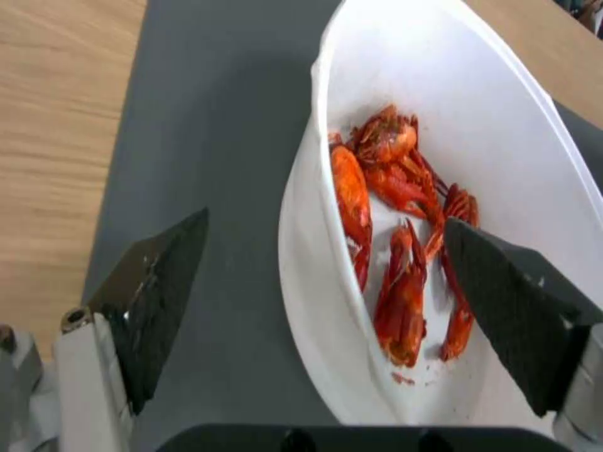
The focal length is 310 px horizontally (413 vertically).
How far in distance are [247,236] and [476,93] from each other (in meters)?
0.190

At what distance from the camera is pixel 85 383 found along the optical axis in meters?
0.062

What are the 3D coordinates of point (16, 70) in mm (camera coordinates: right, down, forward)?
(-165, -69, 175)

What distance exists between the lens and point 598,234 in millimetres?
203

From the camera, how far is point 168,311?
0.315ft

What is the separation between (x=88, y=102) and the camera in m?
0.187

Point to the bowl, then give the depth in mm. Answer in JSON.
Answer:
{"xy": [502, 126], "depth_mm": 234}

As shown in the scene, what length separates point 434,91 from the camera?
9.24 inches

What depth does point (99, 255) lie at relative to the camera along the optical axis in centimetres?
16.5

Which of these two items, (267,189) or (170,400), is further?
(267,189)

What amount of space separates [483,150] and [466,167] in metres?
0.015

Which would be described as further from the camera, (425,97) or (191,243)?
(425,97)

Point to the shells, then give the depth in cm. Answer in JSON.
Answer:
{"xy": [389, 188], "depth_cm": 22.2}

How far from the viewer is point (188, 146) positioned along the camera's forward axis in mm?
204

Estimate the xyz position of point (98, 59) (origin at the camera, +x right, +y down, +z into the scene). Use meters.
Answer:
(-0.132, -0.083, 0.198)

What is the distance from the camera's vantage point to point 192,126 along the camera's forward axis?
0.210 metres

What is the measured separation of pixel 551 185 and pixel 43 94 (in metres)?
0.342

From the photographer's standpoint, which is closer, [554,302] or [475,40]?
[554,302]

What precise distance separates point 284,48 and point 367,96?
0.303 ft
